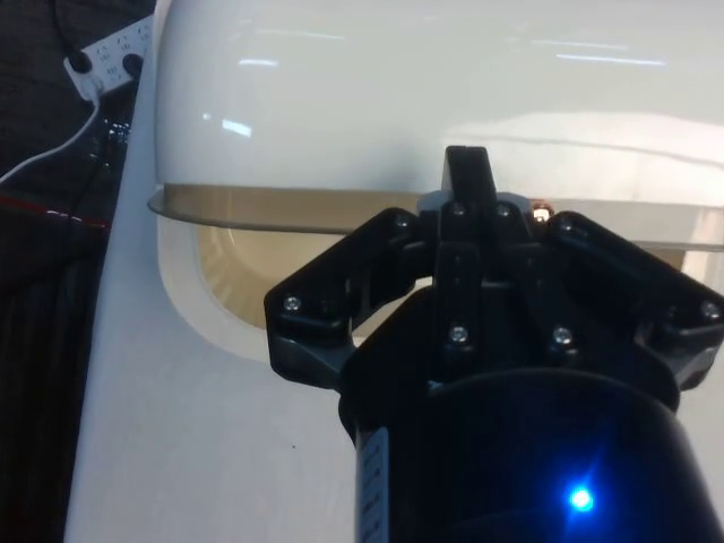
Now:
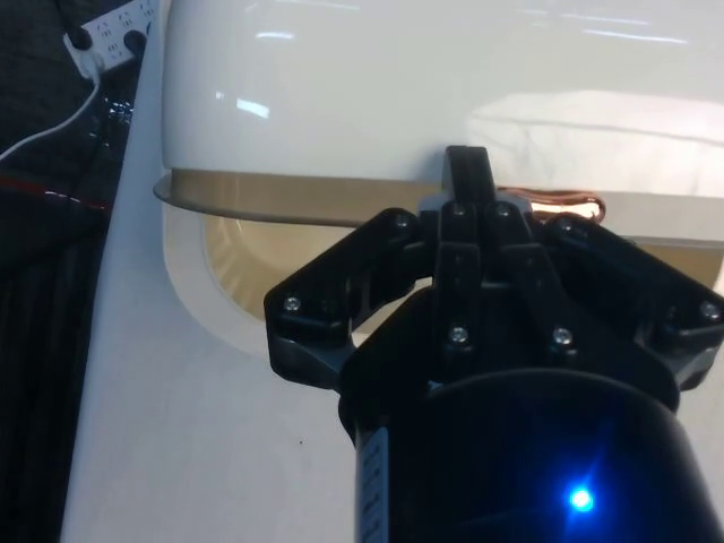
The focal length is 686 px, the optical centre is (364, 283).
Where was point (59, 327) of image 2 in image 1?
[61, 343]
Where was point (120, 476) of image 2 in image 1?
[121, 481]
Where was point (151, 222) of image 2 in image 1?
[148, 236]
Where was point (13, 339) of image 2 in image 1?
[15, 356]
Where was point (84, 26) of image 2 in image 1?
[84, 50]
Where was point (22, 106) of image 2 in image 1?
[23, 129]
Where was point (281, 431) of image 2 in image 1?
[275, 435]
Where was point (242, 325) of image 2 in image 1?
[236, 331]
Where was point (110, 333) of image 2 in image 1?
[110, 342]
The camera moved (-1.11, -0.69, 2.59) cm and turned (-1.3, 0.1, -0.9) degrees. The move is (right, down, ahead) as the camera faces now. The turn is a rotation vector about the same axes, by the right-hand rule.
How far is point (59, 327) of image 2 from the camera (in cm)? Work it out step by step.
Same point in image 1: (61, 343)
Lens distortion: small
Without the rotation = (61, 343) rotated by (1.3, -0.1, 0.9) degrees = (59, 323)
Shift in y = 323 - 327 = -4 px, too small to triangulate
Depth ≈ 127.9 cm
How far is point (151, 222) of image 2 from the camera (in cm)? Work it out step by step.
Same point in image 1: (148, 236)
Lens distortion: small
Without the rotation = (148, 236) rotated by (1.3, -0.1, 0.9) degrees = (147, 217)
Shift in y = 217 - 222 = -5 px, too small to triangulate
Depth ≈ 53.5 cm
